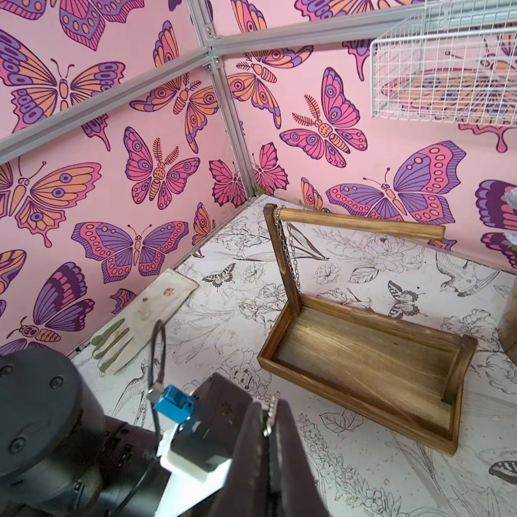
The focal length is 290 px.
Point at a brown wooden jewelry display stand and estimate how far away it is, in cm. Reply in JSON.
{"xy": [388, 367], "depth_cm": 48.2}
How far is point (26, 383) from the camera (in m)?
0.146
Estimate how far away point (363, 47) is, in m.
0.519
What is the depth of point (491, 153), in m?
0.485
